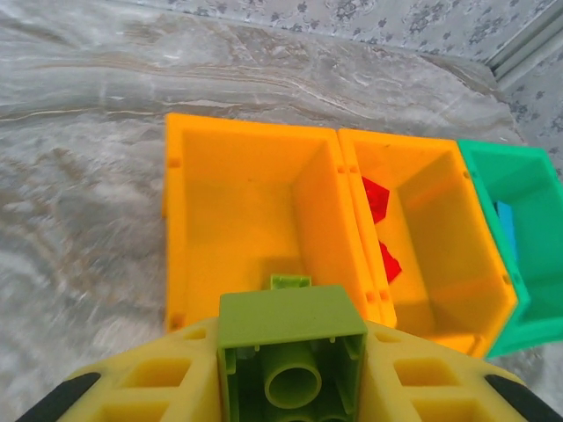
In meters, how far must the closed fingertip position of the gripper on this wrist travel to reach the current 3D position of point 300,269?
0.190

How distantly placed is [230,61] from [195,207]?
0.169 metres

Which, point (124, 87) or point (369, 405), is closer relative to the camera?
point (369, 405)

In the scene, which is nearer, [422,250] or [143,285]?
[143,285]

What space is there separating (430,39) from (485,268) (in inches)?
14.66

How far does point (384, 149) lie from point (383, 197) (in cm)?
5.3

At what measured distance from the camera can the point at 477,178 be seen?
28.8 cm

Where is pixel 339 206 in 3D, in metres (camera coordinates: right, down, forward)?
(0.036, -0.004, 0.232)

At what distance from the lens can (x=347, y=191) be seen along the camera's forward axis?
234 millimetres

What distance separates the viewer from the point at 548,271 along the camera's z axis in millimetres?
334

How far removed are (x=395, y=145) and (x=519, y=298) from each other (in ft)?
0.479

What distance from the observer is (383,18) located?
0.437 m

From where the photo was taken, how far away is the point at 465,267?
0.921 feet

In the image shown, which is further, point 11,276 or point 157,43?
point 157,43

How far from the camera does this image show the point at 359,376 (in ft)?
0.243

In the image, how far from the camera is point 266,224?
0.287 metres

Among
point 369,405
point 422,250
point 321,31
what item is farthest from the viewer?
point 321,31

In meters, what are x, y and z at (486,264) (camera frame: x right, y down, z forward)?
(0.155, 0.041, 0.264)

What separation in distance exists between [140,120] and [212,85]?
79mm

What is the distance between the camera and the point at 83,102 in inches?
10.85

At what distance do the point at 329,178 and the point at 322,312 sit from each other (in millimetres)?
171

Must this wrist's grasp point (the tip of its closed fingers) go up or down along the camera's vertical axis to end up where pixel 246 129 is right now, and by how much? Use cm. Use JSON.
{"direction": "up", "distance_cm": 8.9}

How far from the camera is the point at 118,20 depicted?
1.044 feet

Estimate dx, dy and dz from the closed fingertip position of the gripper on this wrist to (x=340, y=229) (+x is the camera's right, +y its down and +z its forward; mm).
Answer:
(35, -23, 137)

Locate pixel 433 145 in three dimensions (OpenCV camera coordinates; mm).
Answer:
(124, -55, 288)

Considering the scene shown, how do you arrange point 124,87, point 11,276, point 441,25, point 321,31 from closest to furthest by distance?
point 11,276
point 124,87
point 321,31
point 441,25

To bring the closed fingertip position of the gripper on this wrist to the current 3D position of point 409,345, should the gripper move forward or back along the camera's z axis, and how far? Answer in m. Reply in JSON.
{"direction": "back", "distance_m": 0.019}
